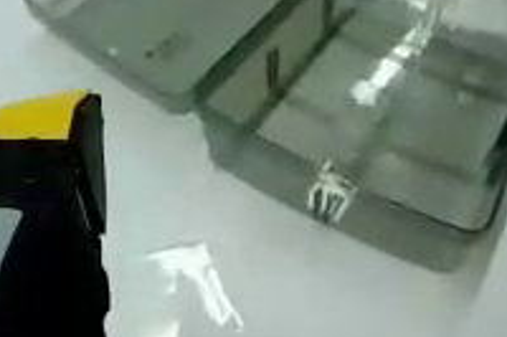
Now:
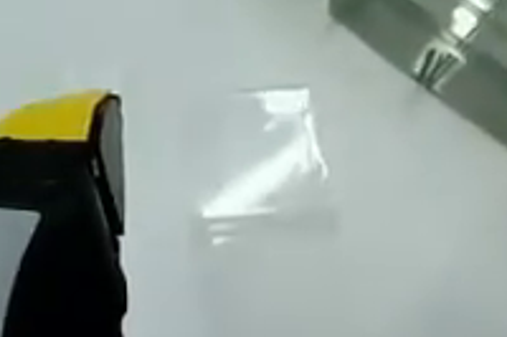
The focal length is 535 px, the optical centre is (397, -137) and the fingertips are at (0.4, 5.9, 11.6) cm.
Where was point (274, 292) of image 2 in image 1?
out of view
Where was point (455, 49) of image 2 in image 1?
[339, 189]
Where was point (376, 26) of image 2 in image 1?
[258, 172]
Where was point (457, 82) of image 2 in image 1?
[351, 218]
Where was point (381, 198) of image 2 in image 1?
out of view
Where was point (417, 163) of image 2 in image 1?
[330, 301]
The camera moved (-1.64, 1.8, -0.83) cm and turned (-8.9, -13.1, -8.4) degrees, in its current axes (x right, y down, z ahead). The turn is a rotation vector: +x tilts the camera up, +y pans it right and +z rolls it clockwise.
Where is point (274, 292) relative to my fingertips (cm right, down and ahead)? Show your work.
Same point in image 1: out of view, so can't triangulate
Depth ≈ 13.1 cm
Right of the camera ≈ -4.1 cm
Down from the camera ≈ 14.2 cm
From the fingertips = (right, down, depth) − fingertips = (-4.1, 14.2, 13.1) − (0.4, 5.9, 11.6) = (-4.5, 8.3, 1.5) cm
If I closed now, would that point be between the fingertips? no
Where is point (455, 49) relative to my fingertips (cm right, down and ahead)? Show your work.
Same point in image 1: (339, 189)
Lens distortion: too large to triangulate
Depth ≈ 17.8 cm
Right of the camera ≈ 2.0 cm
Down from the camera ≈ 6.5 cm
From the fingertips = (right, down, depth) − fingertips = (2.0, 6.5, 17.8) − (0.4, 5.9, 11.6) = (1.6, 0.6, 6.2) cm
If I closed now, would that point be between the fingertips? no
